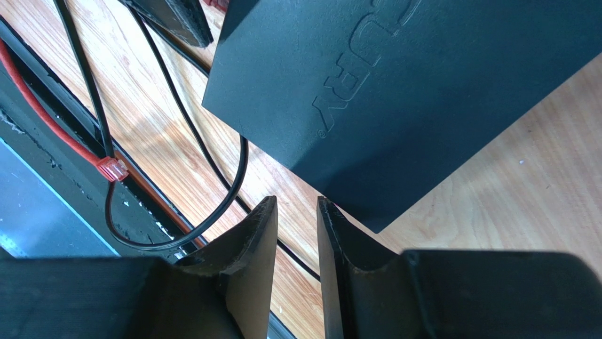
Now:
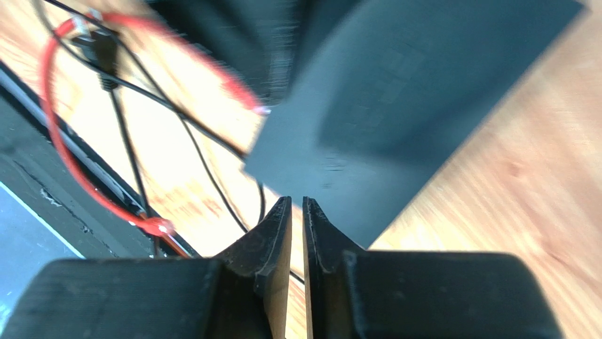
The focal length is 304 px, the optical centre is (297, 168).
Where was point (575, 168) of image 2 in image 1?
out of view
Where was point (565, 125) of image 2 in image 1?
out of view
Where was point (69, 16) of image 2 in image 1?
out of view
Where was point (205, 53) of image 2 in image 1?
out of view
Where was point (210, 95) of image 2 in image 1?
out of view
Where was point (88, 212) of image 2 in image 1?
[54, 143]
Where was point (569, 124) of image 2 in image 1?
out of view
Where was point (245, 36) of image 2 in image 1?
out of view
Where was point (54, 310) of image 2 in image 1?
on the gripper
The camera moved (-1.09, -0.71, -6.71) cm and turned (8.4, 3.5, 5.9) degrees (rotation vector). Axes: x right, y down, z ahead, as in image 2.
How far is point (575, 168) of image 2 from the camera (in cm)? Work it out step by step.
In image 1: out of view, so can't triangulate
Depth ≈ 16.0 cm
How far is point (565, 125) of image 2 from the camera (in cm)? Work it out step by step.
In image 1: out of view, so can't triangulate
Depth ≈ 15.3 cm
